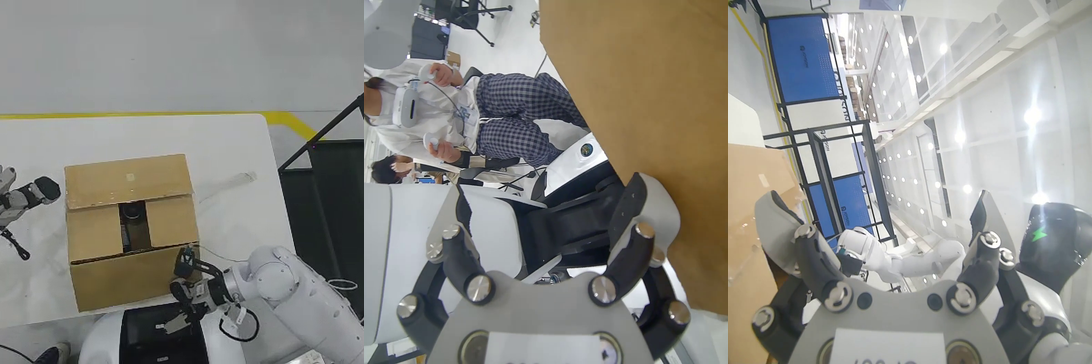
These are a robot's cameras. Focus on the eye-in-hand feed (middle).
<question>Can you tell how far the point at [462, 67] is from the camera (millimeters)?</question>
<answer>about 3037 mm</answer>
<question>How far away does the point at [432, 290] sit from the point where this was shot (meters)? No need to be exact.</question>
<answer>about 0.07 m</answer>
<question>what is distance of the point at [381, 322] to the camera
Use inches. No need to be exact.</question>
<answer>about 6 in</answer>
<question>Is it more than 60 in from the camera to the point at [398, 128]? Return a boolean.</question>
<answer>false</answer>
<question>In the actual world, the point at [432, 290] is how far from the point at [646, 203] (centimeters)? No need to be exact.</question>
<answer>about 10 cm</answer>
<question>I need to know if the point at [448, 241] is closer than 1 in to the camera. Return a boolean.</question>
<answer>false</answer>
